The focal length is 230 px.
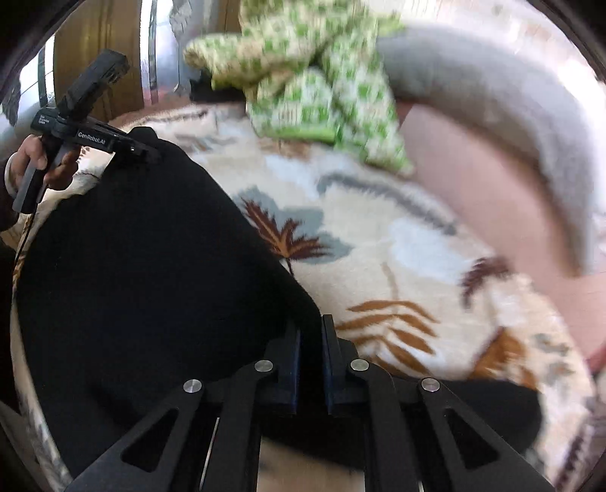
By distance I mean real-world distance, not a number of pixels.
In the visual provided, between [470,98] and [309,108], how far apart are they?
271mm

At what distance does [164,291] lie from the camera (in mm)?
133

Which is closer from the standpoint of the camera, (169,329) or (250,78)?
(169,329)

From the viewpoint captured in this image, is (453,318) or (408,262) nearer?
(453,318)

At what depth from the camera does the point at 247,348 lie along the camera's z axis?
126 mm

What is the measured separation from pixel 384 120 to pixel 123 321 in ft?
1.36

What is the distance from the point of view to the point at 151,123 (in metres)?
0.38

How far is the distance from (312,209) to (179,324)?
7.55 inches

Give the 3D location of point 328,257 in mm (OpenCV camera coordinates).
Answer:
(19, -3, 228)

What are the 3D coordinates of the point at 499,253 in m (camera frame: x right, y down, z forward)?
(0.329, -0.013, 0.303)

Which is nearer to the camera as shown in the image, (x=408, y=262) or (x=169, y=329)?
(x=169, y=329)

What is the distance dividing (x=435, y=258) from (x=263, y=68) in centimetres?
43.5

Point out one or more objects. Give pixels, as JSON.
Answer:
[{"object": "pants", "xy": [144, 265]}, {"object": "wooden panel", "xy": [91, 54]}]

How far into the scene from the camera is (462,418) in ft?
0.15

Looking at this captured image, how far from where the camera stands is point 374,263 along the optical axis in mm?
232

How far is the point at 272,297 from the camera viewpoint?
142 mm

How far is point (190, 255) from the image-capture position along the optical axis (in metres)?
0.15

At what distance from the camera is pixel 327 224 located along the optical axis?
256mm
